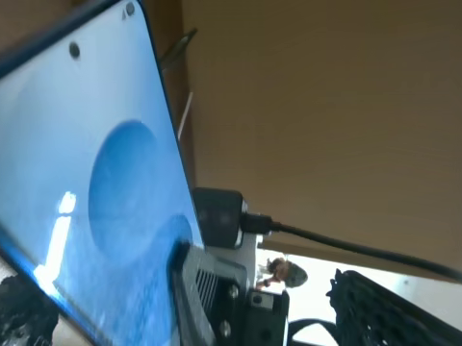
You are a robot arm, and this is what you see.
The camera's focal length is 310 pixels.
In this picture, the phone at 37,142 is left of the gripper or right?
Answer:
Left
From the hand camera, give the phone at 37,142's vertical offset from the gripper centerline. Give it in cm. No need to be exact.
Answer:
Up 5 cm
